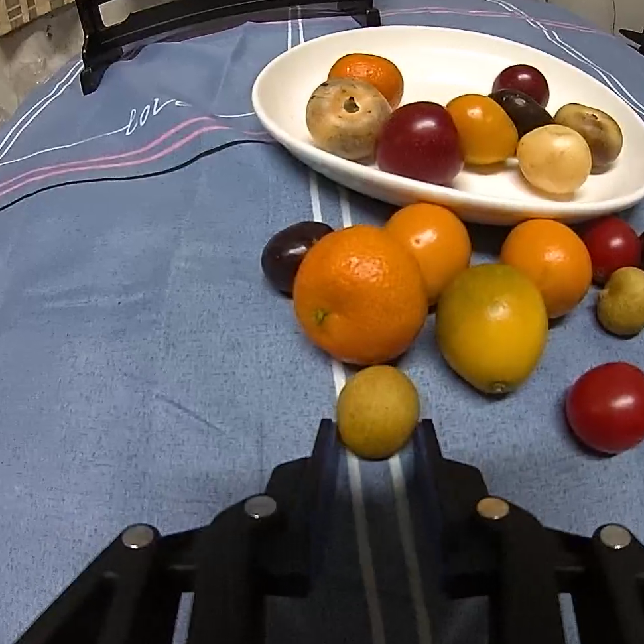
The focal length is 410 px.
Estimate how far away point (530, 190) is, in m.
0.194
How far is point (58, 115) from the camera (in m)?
0.273
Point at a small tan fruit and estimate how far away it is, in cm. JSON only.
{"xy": [626, 308], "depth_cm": 13.9}
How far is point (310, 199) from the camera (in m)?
0.183
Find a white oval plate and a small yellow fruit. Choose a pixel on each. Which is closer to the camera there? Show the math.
White oval plate: at (442, 65), depth ≈ 27.6 cm
Small yellow fruit: at (379, 398), depth ≈ 11.4 cm
Depths: 11.4 < 27.6
Closer: small yellow fruit
